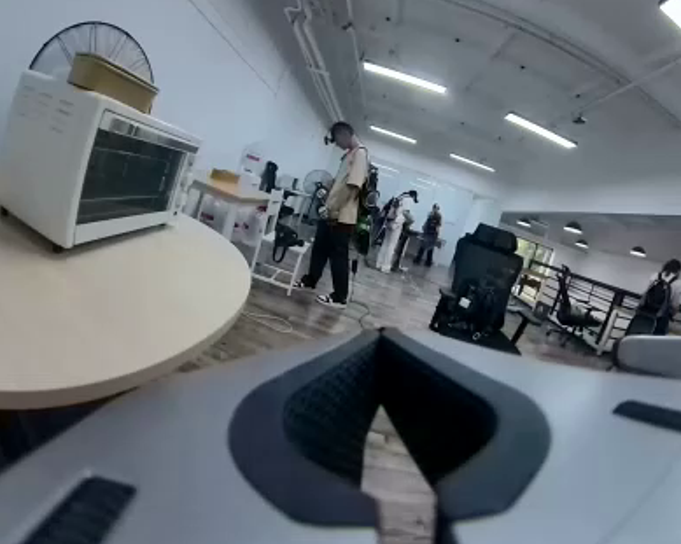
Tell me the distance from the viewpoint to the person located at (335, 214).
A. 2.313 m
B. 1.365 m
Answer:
A
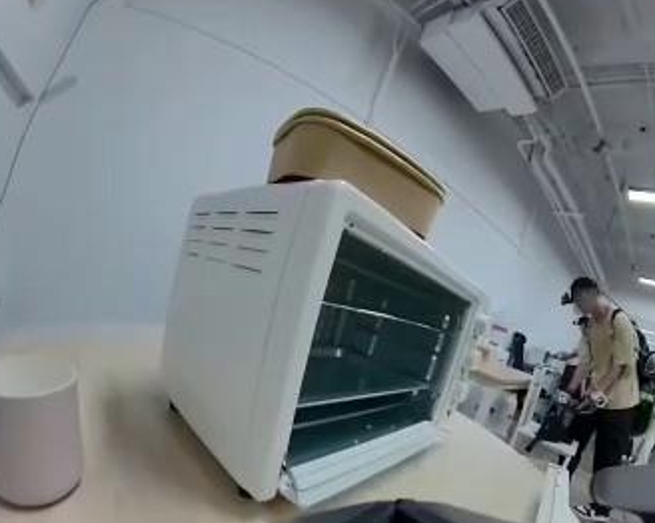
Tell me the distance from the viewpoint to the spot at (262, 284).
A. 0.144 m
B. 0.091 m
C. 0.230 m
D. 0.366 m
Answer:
C
